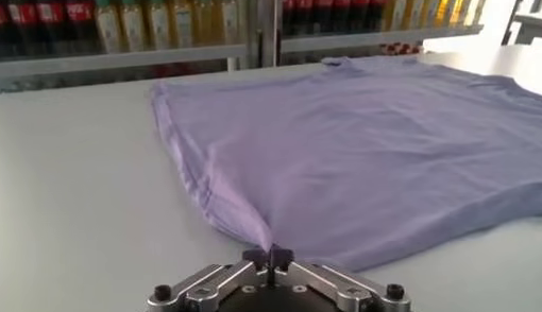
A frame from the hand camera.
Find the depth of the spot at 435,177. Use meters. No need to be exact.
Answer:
About 0.34 meters
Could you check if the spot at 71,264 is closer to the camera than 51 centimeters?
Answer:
Yes
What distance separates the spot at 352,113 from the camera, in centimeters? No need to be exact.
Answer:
About 47 centimeters
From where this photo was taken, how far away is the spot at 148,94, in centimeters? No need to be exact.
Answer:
About 52 centimeters
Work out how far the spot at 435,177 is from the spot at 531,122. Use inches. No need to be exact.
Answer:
About 9 inches
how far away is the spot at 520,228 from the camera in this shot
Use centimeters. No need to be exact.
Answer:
About 29 centimeters
